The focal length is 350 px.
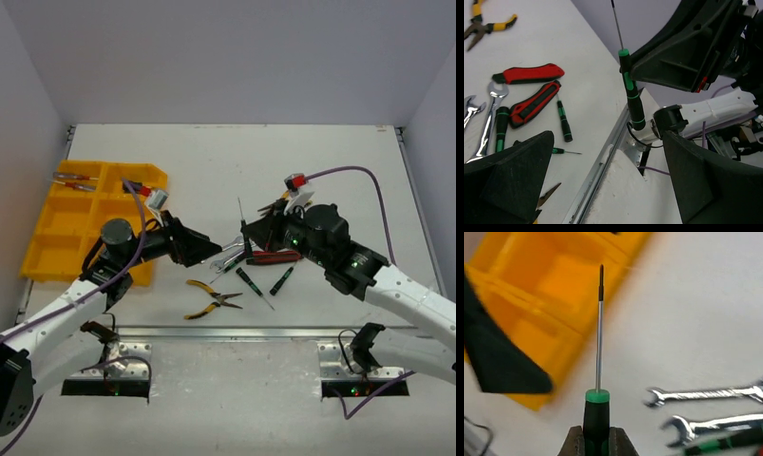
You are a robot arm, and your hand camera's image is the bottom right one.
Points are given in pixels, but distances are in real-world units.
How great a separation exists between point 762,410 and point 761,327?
0.290ft

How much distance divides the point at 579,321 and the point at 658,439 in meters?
0.181

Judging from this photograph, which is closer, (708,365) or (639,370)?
(708,365)

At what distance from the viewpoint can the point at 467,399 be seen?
22.84 inches

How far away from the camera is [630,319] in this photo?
465 millimetres

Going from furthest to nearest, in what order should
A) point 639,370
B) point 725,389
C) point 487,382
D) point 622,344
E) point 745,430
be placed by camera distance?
point 622,344 → point 639,370 → point 725,389 → point 745,430 → point 487,382

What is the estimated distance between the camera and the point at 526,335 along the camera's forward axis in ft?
1.831

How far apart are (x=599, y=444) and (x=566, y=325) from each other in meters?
0.333

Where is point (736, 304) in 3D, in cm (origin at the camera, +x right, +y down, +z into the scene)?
(13.5, -4.3, 39.7)

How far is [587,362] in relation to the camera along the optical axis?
47.4cm

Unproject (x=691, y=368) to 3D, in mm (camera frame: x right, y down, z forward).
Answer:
(87, 27, 393)

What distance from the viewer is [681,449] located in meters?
0.360

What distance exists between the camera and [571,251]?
55.3 centimetres

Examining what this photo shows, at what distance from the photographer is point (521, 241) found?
535 mm

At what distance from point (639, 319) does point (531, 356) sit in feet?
0.597

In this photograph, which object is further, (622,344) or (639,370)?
(622,344)

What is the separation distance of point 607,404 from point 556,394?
0.352m

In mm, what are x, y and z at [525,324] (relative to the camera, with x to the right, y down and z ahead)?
(-143, -31, 569)

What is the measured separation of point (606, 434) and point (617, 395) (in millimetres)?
296

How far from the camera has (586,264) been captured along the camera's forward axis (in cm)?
54.7

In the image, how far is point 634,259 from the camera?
19.80 inches

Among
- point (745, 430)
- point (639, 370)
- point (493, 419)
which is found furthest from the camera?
point (493, 419)

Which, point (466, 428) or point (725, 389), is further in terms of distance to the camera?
point (466, 428)
